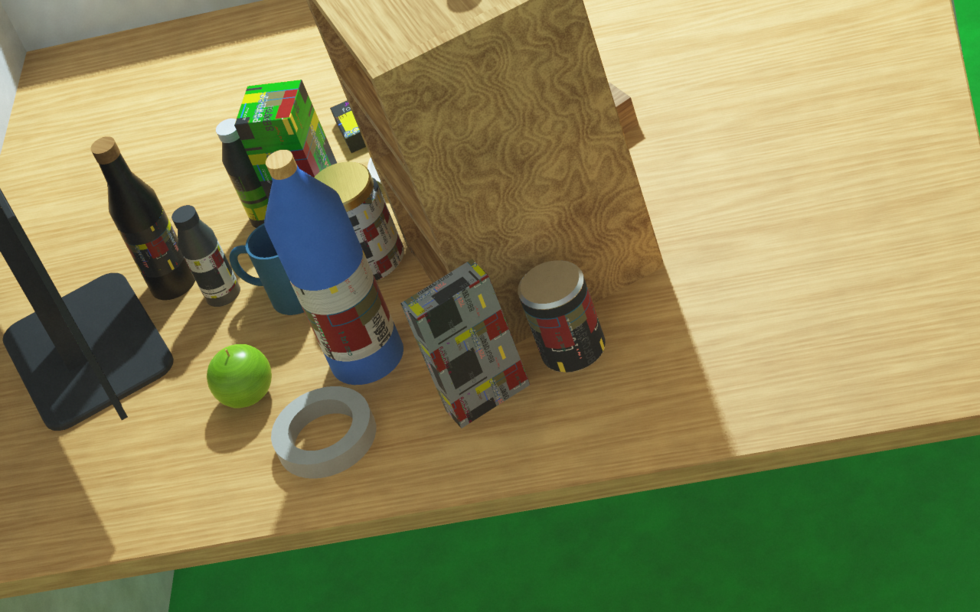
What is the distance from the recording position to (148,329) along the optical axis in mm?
2805

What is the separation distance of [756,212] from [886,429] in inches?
15.02

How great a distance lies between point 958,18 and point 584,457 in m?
1.740

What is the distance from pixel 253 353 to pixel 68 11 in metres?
0.847

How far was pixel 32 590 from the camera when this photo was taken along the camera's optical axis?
259.4 centimetres

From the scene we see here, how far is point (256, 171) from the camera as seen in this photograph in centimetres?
277.5

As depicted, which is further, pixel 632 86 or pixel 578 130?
pixel 632 86

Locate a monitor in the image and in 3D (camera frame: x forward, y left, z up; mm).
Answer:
[56,348], at (2762, 516, -51)

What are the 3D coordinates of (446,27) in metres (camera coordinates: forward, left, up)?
(2.368, 0.044, 0.284)

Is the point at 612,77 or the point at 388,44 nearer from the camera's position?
the point at 388,44

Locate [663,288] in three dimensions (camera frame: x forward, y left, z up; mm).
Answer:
(2626, -196, 20)

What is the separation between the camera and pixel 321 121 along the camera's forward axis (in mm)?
3019

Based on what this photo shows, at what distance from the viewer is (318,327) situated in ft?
8.525

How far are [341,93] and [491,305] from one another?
2.171ft

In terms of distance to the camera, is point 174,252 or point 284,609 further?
point 284,609

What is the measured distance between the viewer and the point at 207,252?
9.042ft

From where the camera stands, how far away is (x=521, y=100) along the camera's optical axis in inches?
95.75

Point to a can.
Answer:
[561, 316]

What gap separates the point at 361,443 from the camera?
2.560 m
